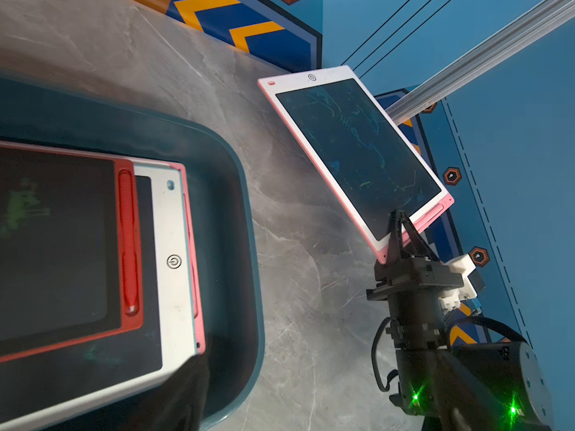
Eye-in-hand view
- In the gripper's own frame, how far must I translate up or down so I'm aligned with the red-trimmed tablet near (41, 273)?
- It's 3.9 cm down.
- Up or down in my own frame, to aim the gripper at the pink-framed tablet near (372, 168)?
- Move the gripper down.
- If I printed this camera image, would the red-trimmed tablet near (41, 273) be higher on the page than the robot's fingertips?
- Yes.
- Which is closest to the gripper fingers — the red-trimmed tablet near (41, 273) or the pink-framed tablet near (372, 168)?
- The red-trimmed tablet is nearer.
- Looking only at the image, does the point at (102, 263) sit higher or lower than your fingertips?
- The point at (102, 263) is higher in the image.
